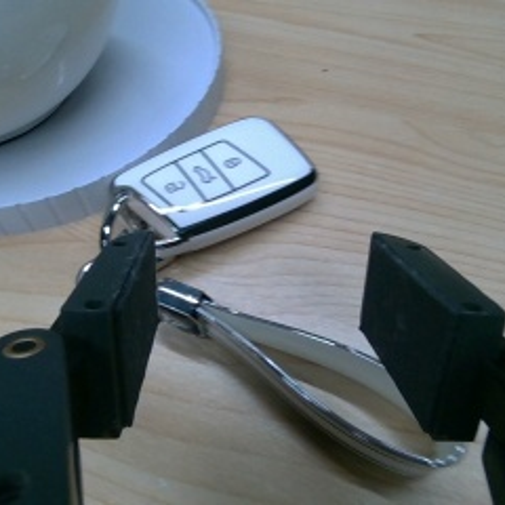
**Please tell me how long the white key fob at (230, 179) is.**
0.075 metres

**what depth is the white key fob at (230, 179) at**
0.153 metres

